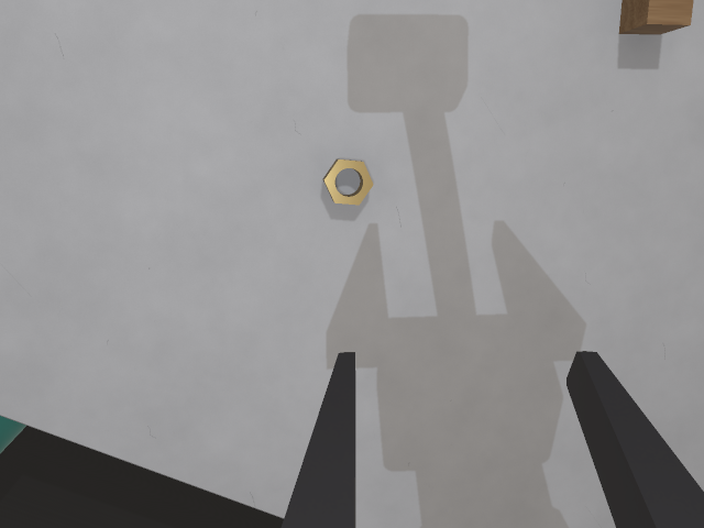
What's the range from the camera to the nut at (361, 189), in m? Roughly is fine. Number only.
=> 0.40
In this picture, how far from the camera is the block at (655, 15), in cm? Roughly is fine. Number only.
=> 39
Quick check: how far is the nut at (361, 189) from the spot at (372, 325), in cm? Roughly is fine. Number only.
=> 11
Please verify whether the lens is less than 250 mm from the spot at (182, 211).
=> No
